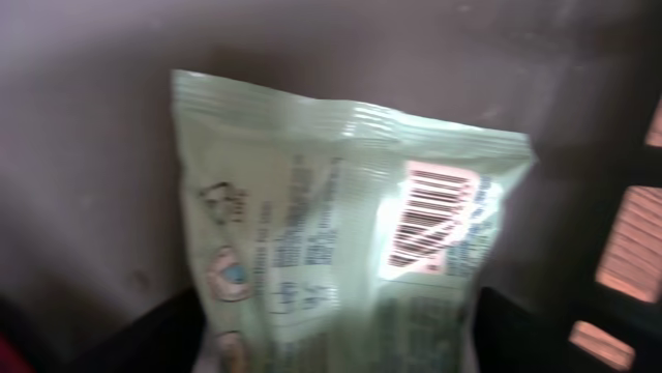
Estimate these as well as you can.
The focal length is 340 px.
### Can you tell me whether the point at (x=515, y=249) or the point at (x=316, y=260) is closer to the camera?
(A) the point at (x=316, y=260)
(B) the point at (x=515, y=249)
A

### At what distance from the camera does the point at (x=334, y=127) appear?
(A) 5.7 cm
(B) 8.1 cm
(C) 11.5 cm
B

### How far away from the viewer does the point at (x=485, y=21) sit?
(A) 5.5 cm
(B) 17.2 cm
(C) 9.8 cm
C

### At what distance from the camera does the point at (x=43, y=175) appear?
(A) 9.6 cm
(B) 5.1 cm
A

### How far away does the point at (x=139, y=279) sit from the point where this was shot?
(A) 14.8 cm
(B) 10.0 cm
B

